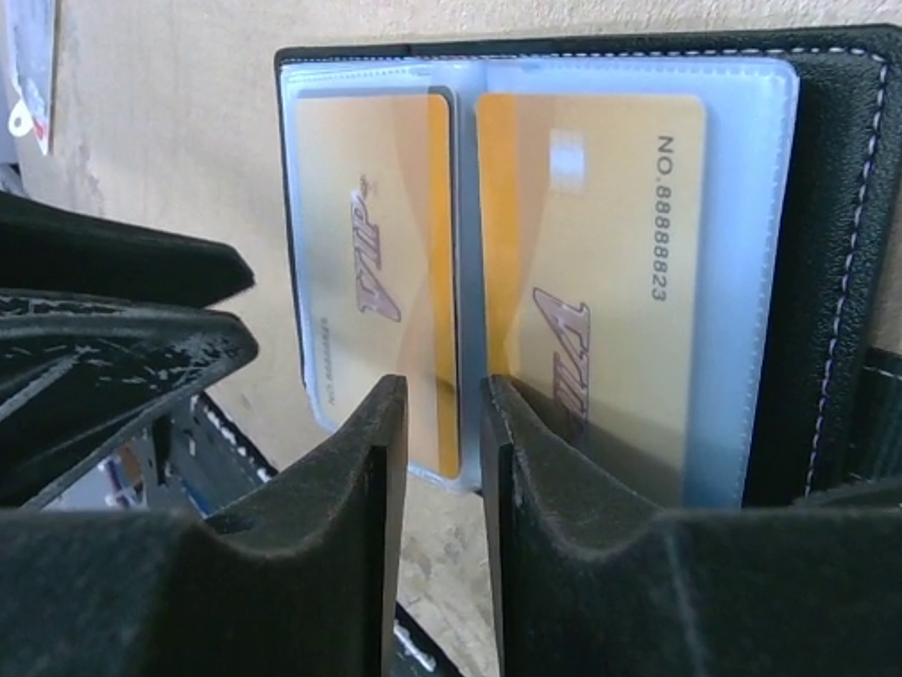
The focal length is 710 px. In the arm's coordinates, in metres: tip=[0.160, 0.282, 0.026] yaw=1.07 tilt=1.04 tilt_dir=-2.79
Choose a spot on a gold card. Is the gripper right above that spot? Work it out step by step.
Gold card: at (589, 178)
Where the gripper would land: (456, 384)
Error right in the picture ≈ 0.033 m
Error up in the picture ≈ 0.046 m
Picture right, in the arm's axes = (cos(yaw), sin(yaw)) = (cos(1.07), sin(1.07)) = (0.480, 0.877)
Picture up, in the arm's axes = (-sin(yaw), cos(yaw)) = (-0.877, 0.480)
Move = error right × picture right + error up × picture up = 0.033 × (0.480, 0.877) + 0.046 × (-0.877, 0.480) = (-0.025, 0.051) m
Target = tip + move = (0.160, 0.282) + (-0.025, 0.051) = (0.135, 0.333) m
Distance to move = √((-0.025)² + 0.051²) = 0.057 m
Lined up (within 0.02 m)? 0.057 ≥ 0.02, so no
